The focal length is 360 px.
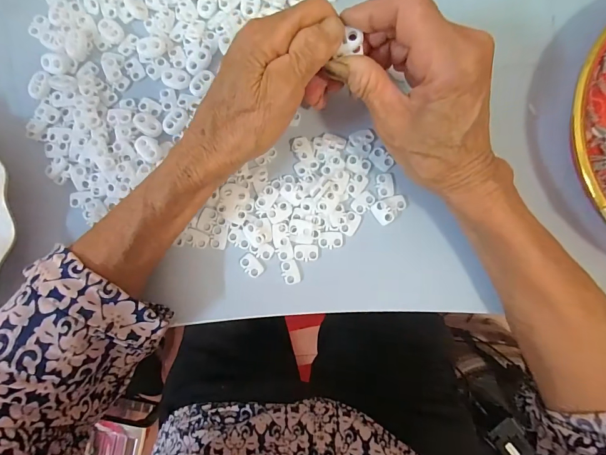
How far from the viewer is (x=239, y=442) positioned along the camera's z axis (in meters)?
0.332

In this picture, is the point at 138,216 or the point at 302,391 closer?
the point at 138,216

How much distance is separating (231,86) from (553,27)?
0.262m

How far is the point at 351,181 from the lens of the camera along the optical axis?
0.274 meters

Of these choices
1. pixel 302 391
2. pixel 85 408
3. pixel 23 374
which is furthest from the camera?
pixel 302 391

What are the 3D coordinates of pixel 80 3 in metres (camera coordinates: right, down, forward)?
(-0.176, -0.177, 0.269)

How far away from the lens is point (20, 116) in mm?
262

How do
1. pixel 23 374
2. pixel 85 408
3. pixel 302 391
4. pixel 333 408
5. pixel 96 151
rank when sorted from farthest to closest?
pixel 302 391 > pixel 333 408 > pixel 96 151 > pixel 85 408 > pixel 23 374

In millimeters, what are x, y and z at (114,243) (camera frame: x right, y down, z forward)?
(-115, 10, 207)

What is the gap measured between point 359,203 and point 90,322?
19.9 centimetres

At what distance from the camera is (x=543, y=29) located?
0.296m

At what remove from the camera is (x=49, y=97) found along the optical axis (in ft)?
0.858

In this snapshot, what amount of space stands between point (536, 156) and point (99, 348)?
33.9 cm

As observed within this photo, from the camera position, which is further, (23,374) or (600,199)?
(600,199)

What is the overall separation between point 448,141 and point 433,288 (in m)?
0.115

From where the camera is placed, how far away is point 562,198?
0.283 m

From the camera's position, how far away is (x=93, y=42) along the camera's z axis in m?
0.269

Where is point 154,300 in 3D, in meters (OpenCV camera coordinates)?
(-0.110, 0.054, 0.253)

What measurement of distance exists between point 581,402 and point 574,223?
0.406ft

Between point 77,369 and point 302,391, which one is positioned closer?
point 77,369

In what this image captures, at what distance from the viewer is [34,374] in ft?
0.643

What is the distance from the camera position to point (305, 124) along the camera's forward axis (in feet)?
0.911

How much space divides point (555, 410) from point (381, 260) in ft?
0.483
